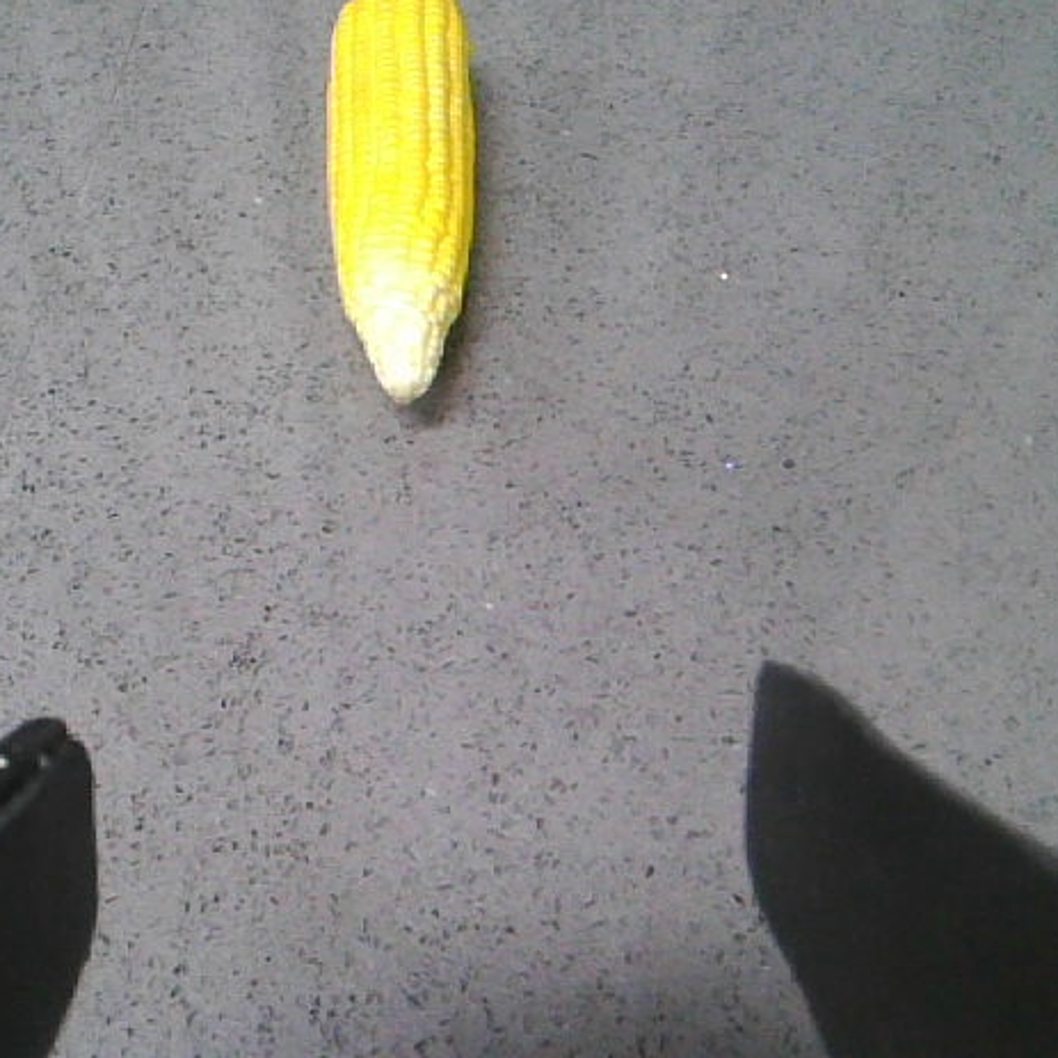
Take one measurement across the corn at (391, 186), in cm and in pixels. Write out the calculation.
Real size ≈ 4.5 cm
Endpoints: (330, 186), (471, 186)
Size in the image = 471 − 330 = 141 px
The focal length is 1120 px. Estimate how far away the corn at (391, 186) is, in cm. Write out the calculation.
Depth = focal length × real size ÷ size in the image = 1120 × 4.5 ÷ 141 = 35.7 cm
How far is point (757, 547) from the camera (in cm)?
31.8
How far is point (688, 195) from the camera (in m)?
0.41
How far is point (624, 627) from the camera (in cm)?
30.2
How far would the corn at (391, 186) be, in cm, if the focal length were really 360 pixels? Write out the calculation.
Depth = focal length × real size ÷ size in the image = 360 × 4.5 ÷ 141 = 11.5 cm
